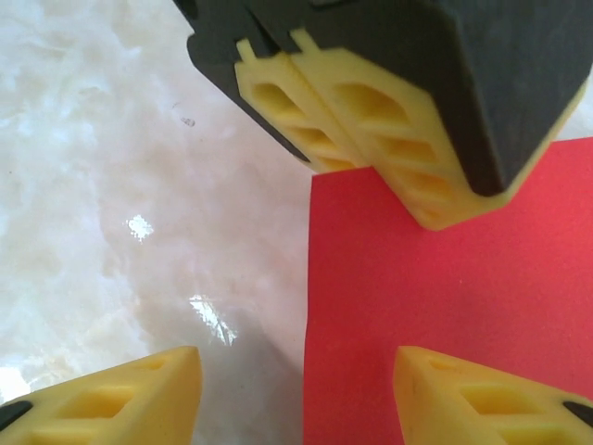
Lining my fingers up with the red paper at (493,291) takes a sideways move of 6 cm to the right.
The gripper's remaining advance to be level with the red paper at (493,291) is 2 cm.
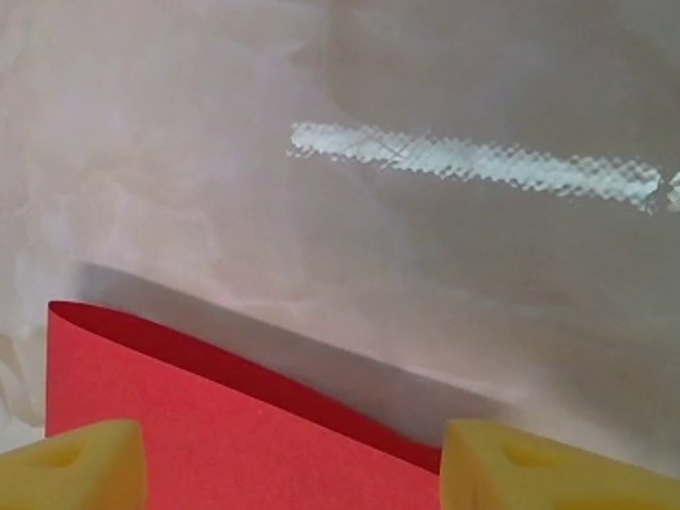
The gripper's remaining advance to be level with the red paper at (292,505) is 2 cm.
